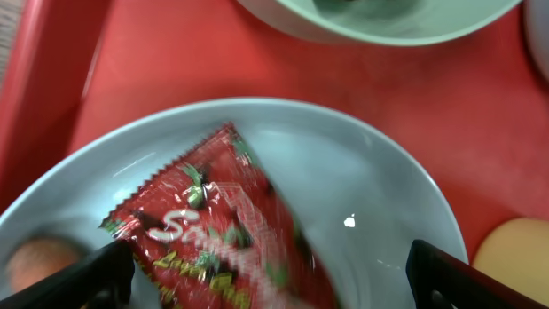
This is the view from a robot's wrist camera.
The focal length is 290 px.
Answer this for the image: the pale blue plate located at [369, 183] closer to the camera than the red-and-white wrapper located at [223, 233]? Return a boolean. false
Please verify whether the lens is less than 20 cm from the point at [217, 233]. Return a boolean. true
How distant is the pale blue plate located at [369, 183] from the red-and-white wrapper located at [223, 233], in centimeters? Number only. 6.2
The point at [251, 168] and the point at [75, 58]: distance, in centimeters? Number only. 6.7
